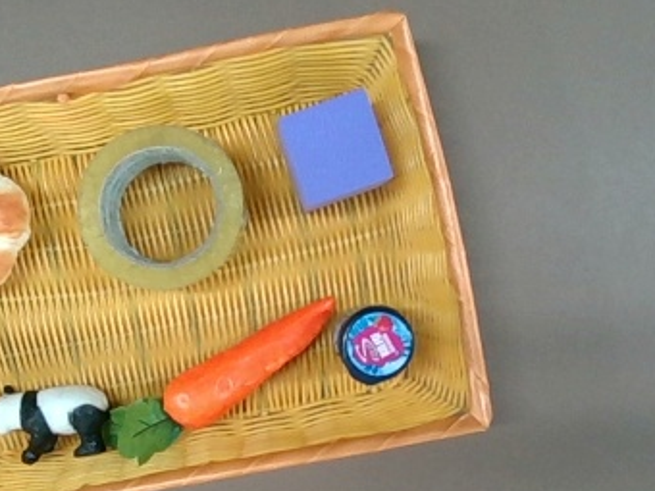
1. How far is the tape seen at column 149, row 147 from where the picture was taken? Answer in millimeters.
503mm
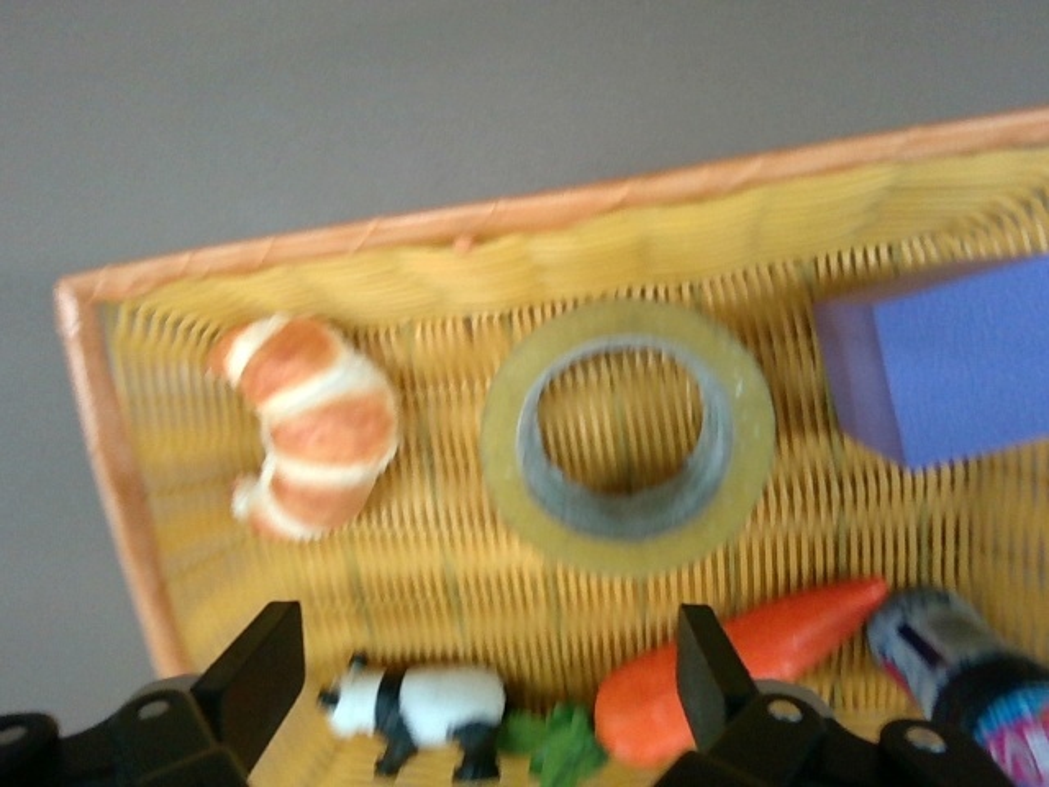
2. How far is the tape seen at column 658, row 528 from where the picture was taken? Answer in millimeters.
259mm
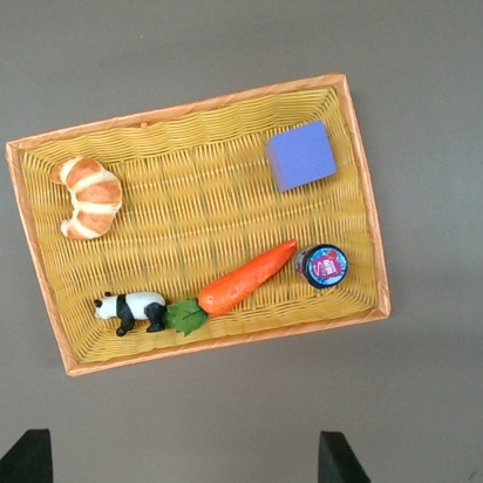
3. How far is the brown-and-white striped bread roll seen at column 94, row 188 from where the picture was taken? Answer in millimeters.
535mm
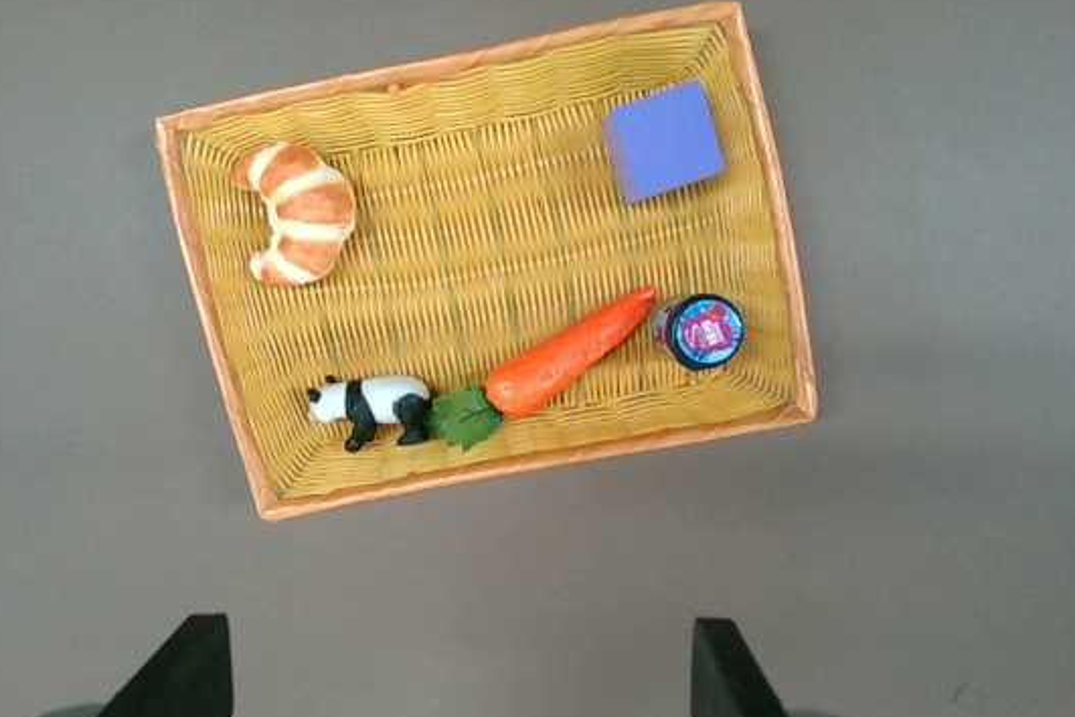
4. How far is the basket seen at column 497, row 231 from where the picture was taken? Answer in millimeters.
583mm
